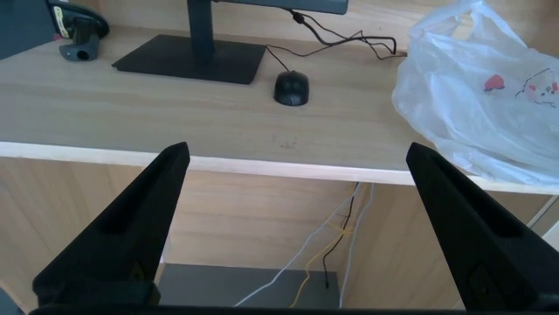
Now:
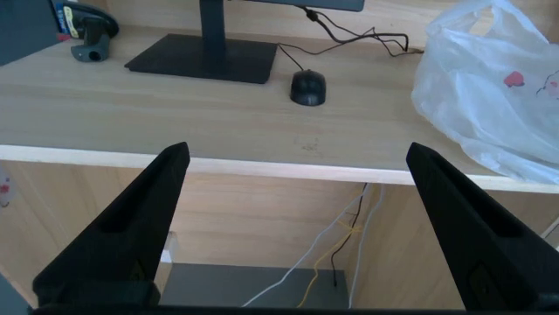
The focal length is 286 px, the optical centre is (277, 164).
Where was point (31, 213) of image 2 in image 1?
[16, 211]
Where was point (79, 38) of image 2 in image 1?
[68, 37]
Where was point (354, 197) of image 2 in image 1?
[345, 198]
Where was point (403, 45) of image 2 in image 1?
[391, 49]
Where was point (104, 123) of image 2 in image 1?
[86, 121]
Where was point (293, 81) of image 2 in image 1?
[277, 82]
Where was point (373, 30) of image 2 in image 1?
[361, 33]
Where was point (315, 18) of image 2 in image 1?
[302, 21]
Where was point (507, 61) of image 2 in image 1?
[489, 65]
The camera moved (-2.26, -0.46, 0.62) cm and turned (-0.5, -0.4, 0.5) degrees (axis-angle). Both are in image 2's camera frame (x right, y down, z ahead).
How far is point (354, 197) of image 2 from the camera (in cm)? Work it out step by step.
In image 1: (345, 198)
Lens distortion: small
With the camera's turn undone = (345, 198) rotated by (0.5, 0.4, -0.5) degrees = (347, 195)
Shift in x = 347 − 354 = -7 px, too small to triangulate
Depth ≈ 98.1 cm
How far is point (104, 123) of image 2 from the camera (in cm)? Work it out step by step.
In image 1: (86, 121)
Lens distortion: small
With the camera's turn undone = (86, 121) rotated by (0.5, 0.4, -0.5) degrees = (88, 120)
Shift in x = 88 − 104 = -16 px
Pixels from centre = 88 − 277 = -189 px
Depth = (focal length × move right − pixels from centre × move ahead) ÷ shift = (286 × (-2.26) − (-189) × 0.62) ÷ (-16) = (-646.36 − (-117.18)) ÷ (-16) = -529.18 ÷ (-16) = 33.1 cm
